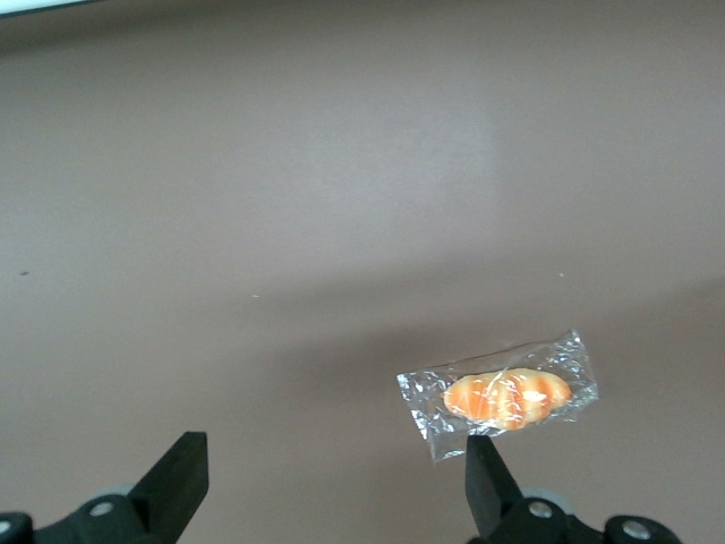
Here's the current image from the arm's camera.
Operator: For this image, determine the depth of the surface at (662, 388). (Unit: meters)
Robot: 0.49 m
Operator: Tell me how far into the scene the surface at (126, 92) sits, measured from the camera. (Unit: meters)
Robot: 0.47 m
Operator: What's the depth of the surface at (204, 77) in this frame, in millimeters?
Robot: 464 mm
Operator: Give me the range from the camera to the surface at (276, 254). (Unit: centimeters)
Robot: 49 cm
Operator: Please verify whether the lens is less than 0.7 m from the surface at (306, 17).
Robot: yes
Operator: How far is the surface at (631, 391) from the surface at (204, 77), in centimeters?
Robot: 58 cm
